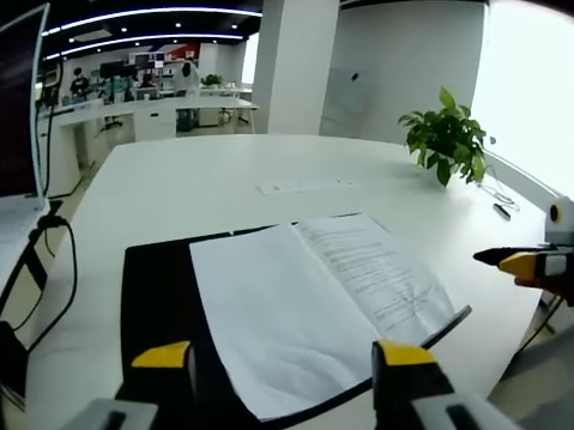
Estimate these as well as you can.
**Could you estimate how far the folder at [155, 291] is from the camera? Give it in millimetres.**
It's 292 millimetres away.

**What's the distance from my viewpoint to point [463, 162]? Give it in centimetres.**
Close to 70.9 centimetres.

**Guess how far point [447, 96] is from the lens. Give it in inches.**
Close to 30.9 inches.

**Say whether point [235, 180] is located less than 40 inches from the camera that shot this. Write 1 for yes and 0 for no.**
1

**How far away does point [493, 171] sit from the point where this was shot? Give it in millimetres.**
Maybe 1801 millimetres.

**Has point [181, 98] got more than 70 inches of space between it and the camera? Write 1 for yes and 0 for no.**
1

